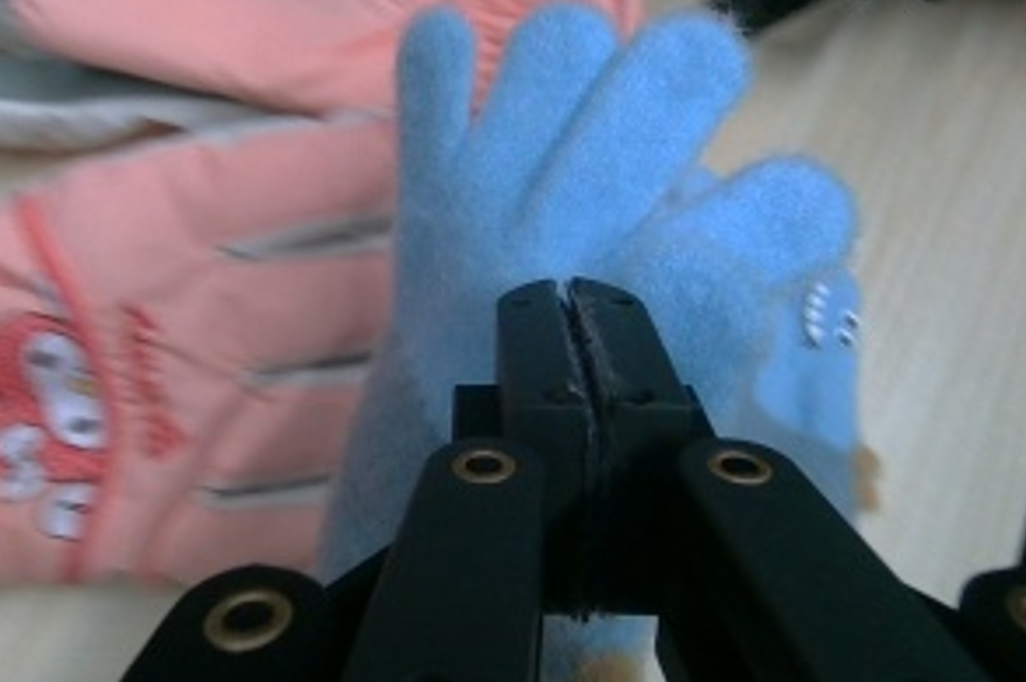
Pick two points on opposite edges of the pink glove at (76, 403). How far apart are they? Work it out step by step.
Real size ≈ 8.7 cm
Edge pixels: (63, 174), (86, 579)
Size in the image = √((86 - 63)² + (579 - 174)²) = 406 px
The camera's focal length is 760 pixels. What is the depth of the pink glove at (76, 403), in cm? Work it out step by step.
Depth = focal length × real size / size in the image = 760 × 8.7 / 406 = 16.3 cm
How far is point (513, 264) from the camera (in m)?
0.126
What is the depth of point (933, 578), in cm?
20.9
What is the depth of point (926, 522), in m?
0.214
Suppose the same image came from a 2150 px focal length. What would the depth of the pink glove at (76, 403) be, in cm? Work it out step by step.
Depth = focal length × real size / size in the image = 2150 × 8.7 / 406 = 46.1 cm
